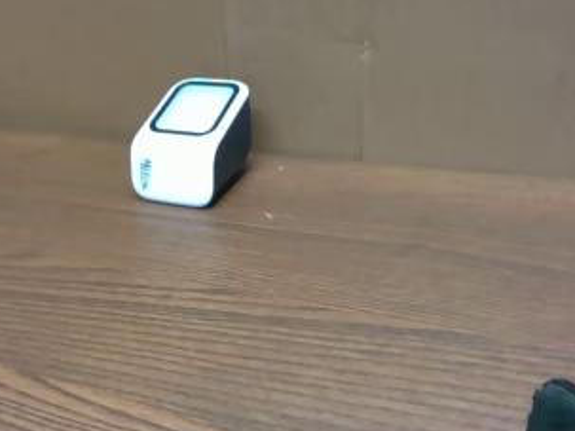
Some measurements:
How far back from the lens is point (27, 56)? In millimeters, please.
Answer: Point (27, 56) sits about 757 millimeters away.
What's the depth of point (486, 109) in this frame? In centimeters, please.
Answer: About 59.3 centimeters.
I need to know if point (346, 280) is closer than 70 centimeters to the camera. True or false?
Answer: True
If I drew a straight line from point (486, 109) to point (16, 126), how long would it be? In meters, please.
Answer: It's about 0.607 meters.
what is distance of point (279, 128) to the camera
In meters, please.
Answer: The depth is 0.674 meters.
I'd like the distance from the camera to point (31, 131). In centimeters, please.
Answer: The depth is 79.0 centimeters.
